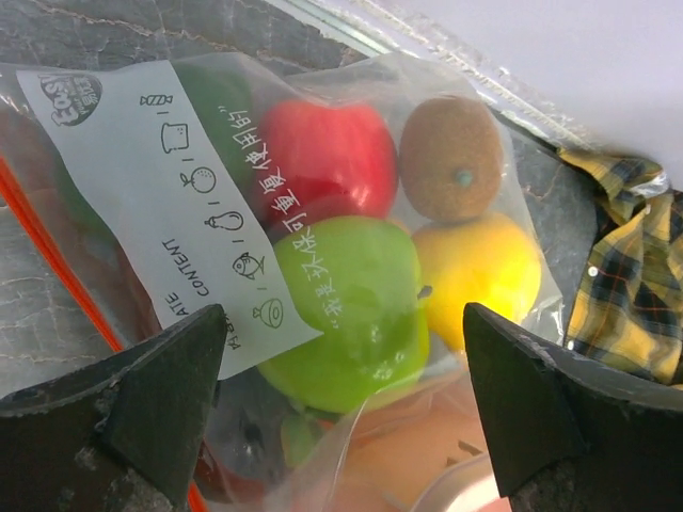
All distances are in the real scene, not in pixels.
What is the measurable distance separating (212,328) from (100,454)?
0.061 meters

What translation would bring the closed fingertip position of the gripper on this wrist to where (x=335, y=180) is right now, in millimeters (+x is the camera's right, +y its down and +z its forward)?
(-2, -48, 10)

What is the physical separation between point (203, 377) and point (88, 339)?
0.106 meters

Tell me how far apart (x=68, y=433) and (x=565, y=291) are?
524 millimetres

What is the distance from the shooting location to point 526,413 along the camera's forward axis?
0.094m

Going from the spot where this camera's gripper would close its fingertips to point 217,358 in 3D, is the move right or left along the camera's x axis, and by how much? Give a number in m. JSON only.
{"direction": "left", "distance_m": 0.041}

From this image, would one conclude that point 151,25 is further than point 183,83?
Yes

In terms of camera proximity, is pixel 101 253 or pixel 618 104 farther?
pixel 618 104

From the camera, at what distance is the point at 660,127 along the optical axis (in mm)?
408

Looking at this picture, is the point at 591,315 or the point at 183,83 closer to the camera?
the point at 183,83

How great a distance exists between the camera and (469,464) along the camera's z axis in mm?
162

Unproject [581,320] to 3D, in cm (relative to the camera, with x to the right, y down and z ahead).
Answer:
(28.8, 8.1, 51.1)

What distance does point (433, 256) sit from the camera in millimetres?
182

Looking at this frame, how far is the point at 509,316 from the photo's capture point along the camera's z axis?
0.613 feet

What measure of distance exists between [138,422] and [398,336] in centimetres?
8.8

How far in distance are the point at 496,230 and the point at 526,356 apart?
105 millimetres

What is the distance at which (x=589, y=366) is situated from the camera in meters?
0.088

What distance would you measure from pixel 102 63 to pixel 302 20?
11.8 centimetres

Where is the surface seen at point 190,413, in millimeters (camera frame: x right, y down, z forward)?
(-43, 43, 114)

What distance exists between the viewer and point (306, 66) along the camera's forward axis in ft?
0.837

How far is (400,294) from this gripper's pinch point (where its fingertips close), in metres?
0.022

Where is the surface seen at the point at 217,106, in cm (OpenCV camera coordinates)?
(-4.7, -5.4, 15.0)

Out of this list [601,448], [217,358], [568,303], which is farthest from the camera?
[568,303]

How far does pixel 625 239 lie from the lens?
0.529 m

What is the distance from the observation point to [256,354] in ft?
0.460

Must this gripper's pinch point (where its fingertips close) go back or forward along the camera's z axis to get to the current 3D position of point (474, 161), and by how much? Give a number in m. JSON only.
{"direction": "forward", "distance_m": 0.034}

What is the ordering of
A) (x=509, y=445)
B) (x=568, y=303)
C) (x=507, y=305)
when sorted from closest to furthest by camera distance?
(x=509, y=445), (x=507, y=305), (x=568, y=303)
